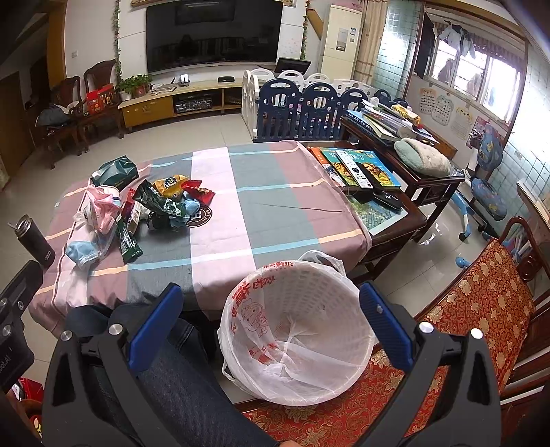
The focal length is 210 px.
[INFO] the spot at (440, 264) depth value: 102 cm
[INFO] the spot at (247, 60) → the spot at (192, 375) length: 301 cm
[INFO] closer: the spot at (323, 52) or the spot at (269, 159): the spot at (269, 159)
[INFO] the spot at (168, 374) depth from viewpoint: 22 cm
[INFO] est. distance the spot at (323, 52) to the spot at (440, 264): 270 cm
